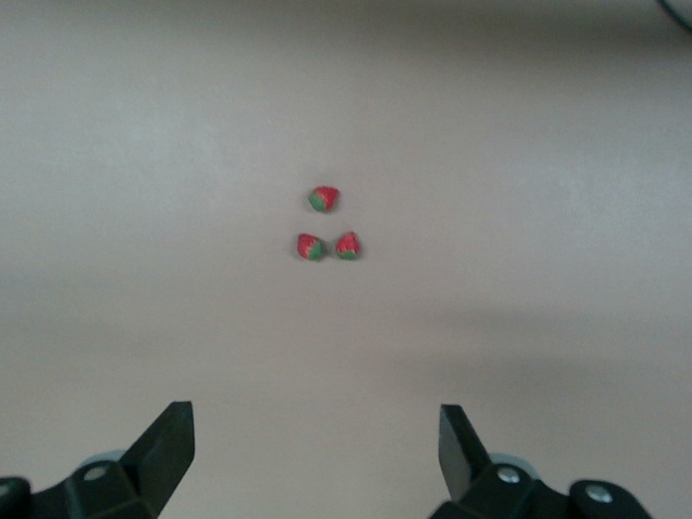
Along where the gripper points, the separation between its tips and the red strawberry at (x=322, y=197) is 0.390 meters.
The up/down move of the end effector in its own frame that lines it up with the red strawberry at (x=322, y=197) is 0.098 meters up.
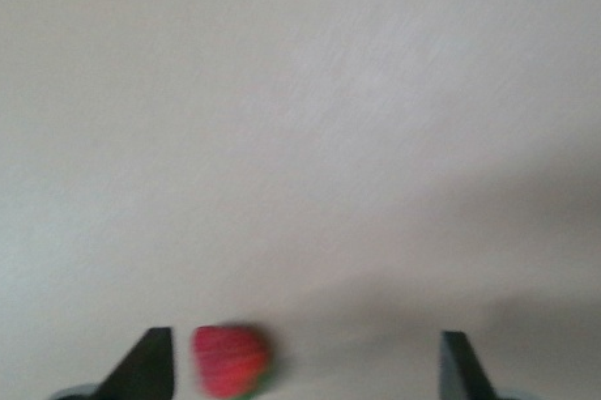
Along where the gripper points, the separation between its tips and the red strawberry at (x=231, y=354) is 0.058 meters.
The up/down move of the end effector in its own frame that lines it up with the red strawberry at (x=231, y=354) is 0.033 meters down.
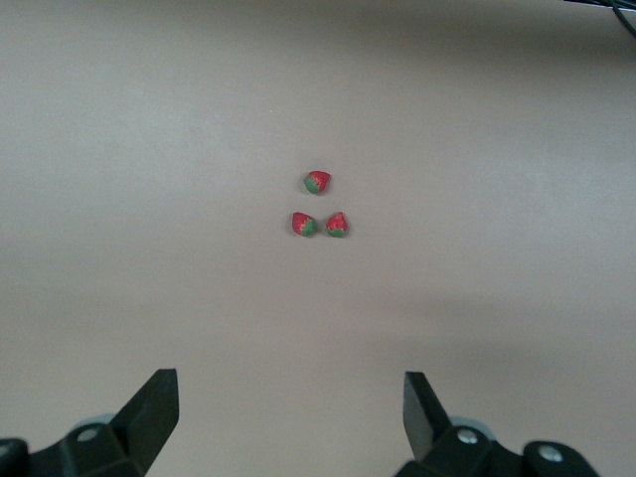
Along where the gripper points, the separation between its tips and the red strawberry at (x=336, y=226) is 0.408 meters.
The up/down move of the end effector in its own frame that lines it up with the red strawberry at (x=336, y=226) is 0.033 meters up.
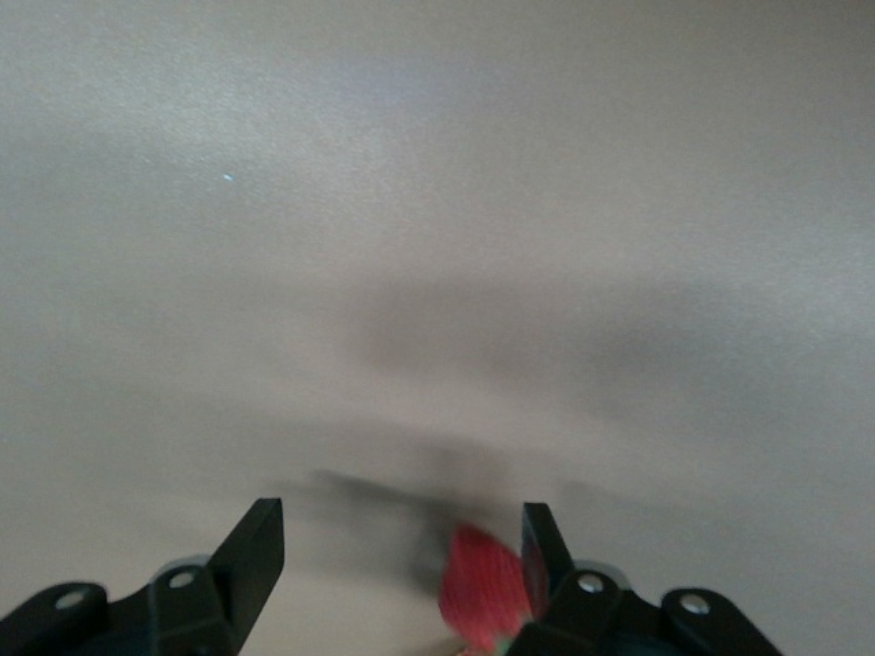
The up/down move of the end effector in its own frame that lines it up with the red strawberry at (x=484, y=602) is 0.028 meters down.
